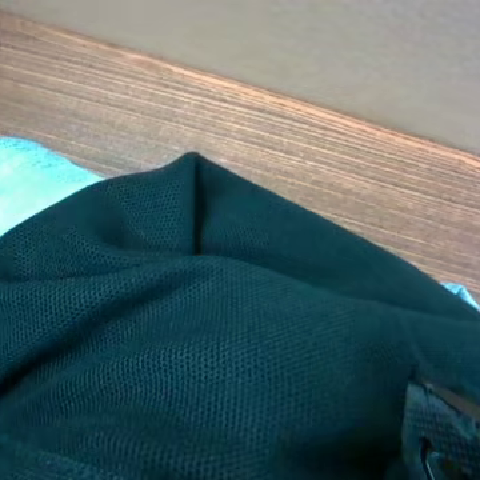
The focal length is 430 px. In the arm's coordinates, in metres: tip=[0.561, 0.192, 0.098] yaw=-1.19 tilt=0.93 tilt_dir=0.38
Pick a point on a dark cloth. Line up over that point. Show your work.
Dark cloth: at (188, 338)
Where the gripper would land: (180, 394)
Error right in the image ~ 0.001 m
Error up in the image ~ 0.009 m
Image right, in the arm's axes = (cos(yaw), sin(yaw)) = (cos(-1.19), sin(-1.19)) = (0.372, -0.928)
Image up, in the arm's axes = (-sin(yaw), cos(yaw)) = (0.928, 0.372)
Move = error right * image right + error up * image up = 0.001 * (0.372, -0.928) + 0.009 * (0.928, 0.372) = (0.009, 0.002) m
Target = tip + move = (0.561, 0.192) + (0.009, 0.002) = (0.570, 0.194) m
Length of the move = sqrt(0.009**2 + 0.002**2) = 0.009 m
Already lined up (within 0.02 m)? 0.009 < 0.02, so yes
